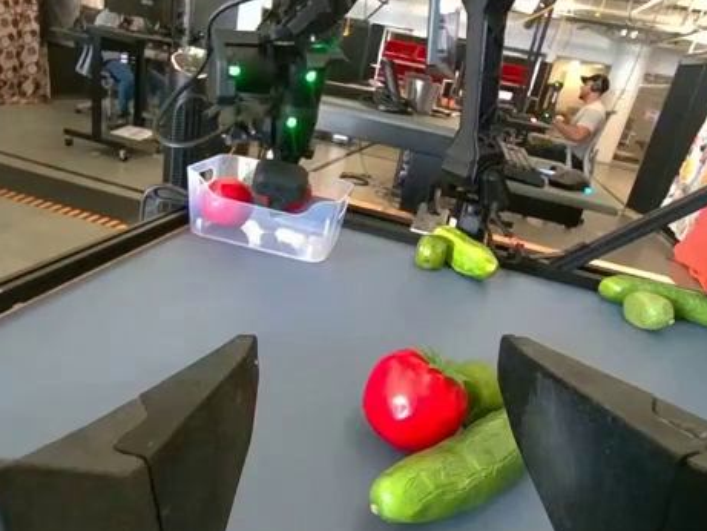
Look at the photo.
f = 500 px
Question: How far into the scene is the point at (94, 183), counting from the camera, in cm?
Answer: 337.5 cm

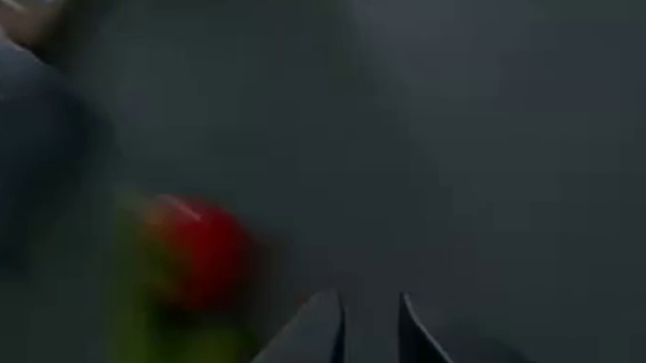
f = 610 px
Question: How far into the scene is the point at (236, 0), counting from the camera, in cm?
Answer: 47.5 cm

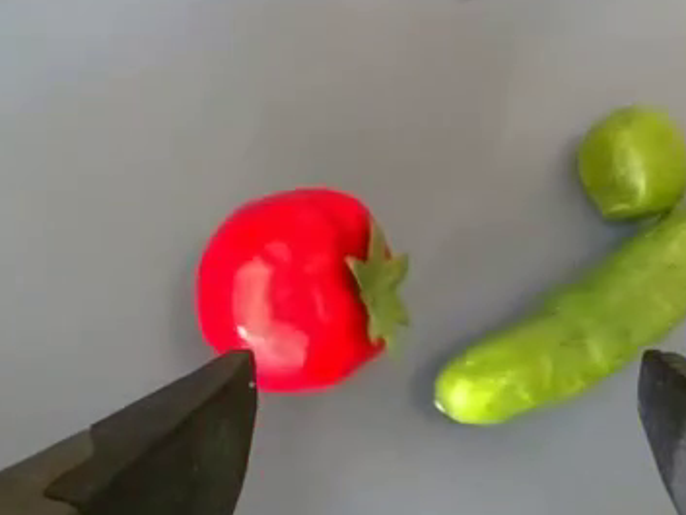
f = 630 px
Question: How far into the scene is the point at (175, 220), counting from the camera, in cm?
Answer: 25.7 cm

